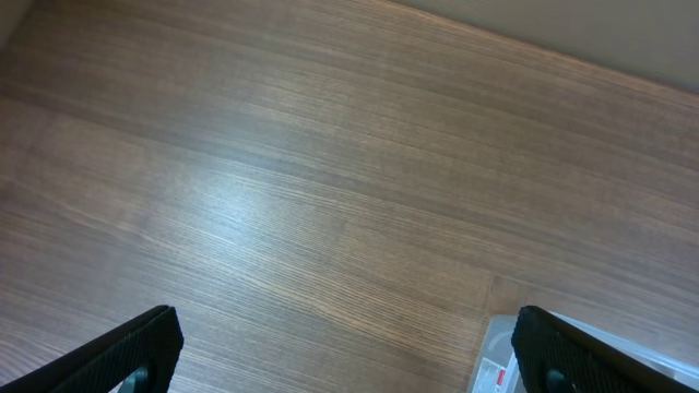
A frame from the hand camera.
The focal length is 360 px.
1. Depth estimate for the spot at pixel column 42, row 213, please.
38.9 centimeters.
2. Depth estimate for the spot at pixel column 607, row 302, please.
35.6 centimeters.
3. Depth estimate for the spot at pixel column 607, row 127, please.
40.1 centimeters.
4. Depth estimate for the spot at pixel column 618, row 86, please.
41.2 centimeters.
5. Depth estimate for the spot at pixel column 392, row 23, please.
43.8 centimeters.
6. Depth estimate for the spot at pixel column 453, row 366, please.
34.5 centimeters.
